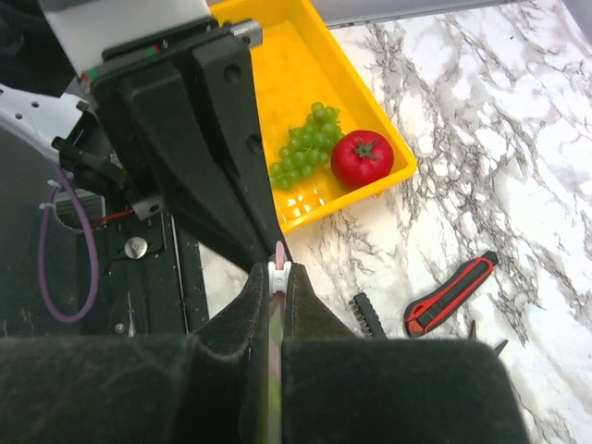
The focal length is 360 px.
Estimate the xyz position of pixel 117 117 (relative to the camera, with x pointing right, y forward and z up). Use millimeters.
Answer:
(-72, 143, 42)

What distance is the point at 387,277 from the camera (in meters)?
0.473

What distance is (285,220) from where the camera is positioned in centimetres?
49.5

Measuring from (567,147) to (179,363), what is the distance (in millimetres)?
679

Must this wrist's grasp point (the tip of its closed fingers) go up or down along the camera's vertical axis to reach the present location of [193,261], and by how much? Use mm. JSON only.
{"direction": "down", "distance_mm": 29}

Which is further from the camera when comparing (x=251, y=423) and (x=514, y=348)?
(x=514, y=348)

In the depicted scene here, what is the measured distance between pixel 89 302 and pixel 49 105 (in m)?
0.225

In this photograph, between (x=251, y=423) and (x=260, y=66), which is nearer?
(x=251, y=423)

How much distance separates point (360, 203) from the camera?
50.7 centimetres

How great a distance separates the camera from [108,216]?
1.572ft

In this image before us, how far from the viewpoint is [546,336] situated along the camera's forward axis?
45.4 cm

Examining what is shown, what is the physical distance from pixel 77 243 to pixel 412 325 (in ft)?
1.446

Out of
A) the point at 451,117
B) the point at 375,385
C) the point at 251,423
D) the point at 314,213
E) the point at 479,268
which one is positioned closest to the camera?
the point at 375,385

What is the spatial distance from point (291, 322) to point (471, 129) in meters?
0.564

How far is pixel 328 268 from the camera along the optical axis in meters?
0.475

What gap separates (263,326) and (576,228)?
580mm

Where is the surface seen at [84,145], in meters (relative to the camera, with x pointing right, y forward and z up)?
(-0.216, 0.364, 0.079)

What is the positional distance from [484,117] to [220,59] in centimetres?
54.1

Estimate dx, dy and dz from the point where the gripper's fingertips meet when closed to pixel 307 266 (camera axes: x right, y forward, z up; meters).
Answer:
(0.018, 0.326, -0.036)

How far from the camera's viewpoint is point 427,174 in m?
0.526

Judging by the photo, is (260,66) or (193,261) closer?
(193,261)

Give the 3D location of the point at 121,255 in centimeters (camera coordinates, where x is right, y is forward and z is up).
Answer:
(-22.8, 46.7, -4.1)

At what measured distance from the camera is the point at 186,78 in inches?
5.70

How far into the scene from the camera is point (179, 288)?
0.464 m

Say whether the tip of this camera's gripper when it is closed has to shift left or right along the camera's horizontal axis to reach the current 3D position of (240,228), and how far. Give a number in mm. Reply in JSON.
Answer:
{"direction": "left", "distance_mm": 21}

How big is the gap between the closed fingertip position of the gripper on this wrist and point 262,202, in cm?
3.9

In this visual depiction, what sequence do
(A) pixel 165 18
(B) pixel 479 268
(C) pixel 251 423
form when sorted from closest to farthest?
1. (C) pixel 251 423
2. (A) pixel 165 18
3. (B) pixel 479 268
